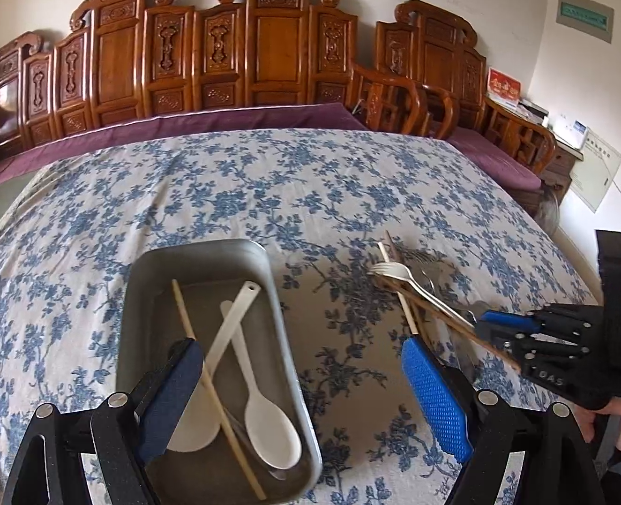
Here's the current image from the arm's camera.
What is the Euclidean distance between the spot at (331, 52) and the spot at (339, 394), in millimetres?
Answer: Estimated: 1285 millimetres.
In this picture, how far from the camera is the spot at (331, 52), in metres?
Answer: Around 1.035 metres.
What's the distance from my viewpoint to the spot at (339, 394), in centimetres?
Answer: I'd say 21.1 centimetres.
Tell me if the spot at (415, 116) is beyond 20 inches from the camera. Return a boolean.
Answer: true
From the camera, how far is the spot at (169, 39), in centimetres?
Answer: Looks like 84.1 centimetres.
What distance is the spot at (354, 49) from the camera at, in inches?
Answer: The depth is 41.0 inches.
